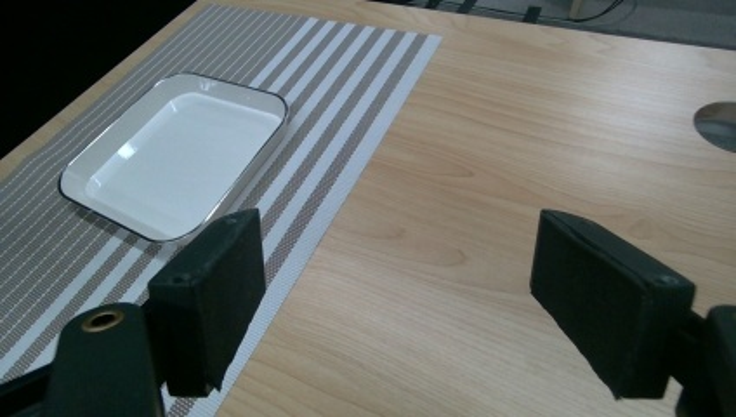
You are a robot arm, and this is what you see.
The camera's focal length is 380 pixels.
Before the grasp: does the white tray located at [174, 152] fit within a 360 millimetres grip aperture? yes
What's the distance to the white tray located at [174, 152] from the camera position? 31.8 centimetres
